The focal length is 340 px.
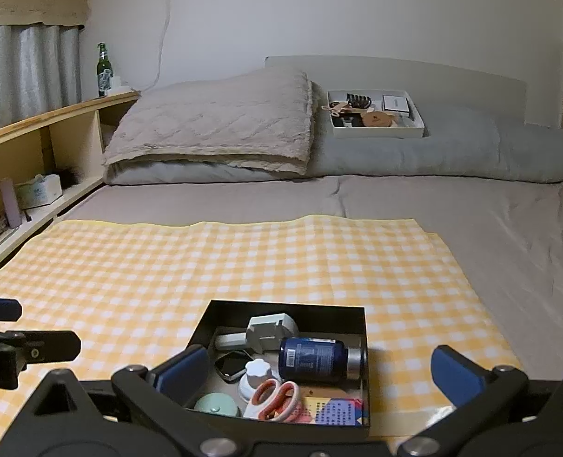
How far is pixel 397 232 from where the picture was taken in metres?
0.82

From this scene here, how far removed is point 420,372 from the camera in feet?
1.37

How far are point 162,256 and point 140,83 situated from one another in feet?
4.03

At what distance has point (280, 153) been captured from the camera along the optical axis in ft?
3.72

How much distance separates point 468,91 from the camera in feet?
4.90

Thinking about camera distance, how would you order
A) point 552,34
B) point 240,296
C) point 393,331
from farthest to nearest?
point 552,34
point 240,296
point 393,331

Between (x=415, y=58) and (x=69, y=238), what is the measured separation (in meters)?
1.61

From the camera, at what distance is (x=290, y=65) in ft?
5.02

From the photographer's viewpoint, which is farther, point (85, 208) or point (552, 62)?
point (552, 62)

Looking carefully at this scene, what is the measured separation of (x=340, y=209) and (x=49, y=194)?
0.96 m

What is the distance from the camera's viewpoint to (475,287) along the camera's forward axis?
0.60 m

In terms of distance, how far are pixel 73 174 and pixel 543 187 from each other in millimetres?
1936

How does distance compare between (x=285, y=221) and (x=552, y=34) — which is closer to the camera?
(x=285, y=221)

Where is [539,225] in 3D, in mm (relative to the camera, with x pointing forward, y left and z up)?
(843, -768, 26)

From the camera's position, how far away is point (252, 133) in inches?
44.67

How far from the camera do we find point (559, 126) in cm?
144.3

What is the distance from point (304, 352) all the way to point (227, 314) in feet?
0.46

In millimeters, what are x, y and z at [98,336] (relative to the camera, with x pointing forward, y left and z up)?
(500, 305, -169)

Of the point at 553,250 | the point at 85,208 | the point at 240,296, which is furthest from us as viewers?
the point at 85,208

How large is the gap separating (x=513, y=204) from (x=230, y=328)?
39.97 inches

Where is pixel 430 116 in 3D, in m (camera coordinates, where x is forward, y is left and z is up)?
(1.327, -0.612, 0.484)

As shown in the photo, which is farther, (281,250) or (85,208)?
(85,208)

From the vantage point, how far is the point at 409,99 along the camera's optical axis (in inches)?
54.53
